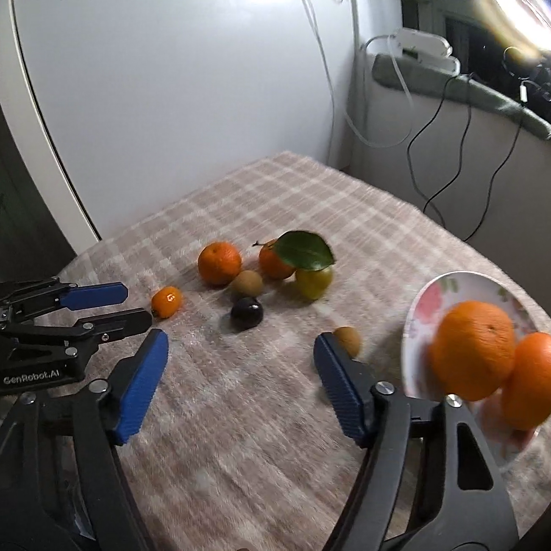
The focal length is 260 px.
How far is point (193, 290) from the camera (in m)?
0.240
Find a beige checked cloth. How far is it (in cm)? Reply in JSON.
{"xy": [240, 456], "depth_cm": 13.8}
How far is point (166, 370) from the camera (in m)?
0.187
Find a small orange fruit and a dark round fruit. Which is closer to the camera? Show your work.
Small orange fruit: at (219, 262), depth: about 22.5 cm
Dark round fruit: at (247, 310), depth: about 20.0 cm
Comparison: 20.0 < 22.5
Closer to the camera: dark round fruit
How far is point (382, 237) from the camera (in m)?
0.257
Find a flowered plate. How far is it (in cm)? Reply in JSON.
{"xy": [454, 288], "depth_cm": 17.0}
